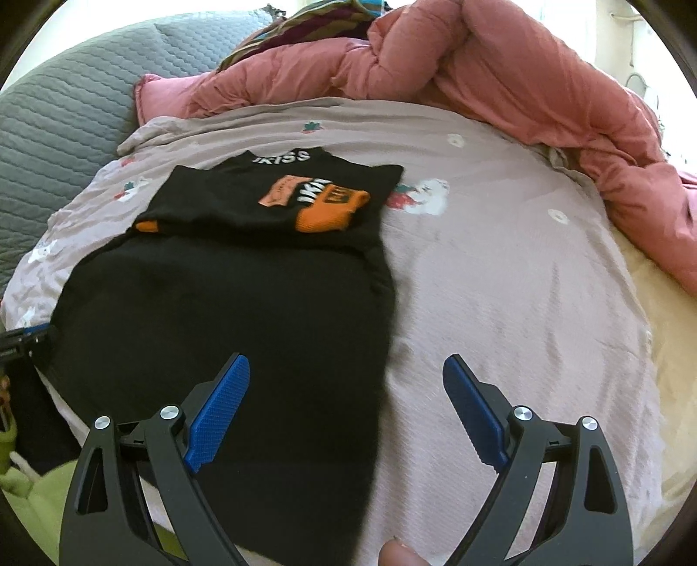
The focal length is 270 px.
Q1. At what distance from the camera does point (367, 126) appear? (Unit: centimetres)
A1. Roughly 46.9 centimetres from the viewpoint.

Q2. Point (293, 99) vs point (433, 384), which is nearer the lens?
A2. It's point (433, 384).

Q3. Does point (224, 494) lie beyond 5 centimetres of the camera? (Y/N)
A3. Y

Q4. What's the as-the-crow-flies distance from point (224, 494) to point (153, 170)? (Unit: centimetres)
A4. It's about 61.8 centimetres.

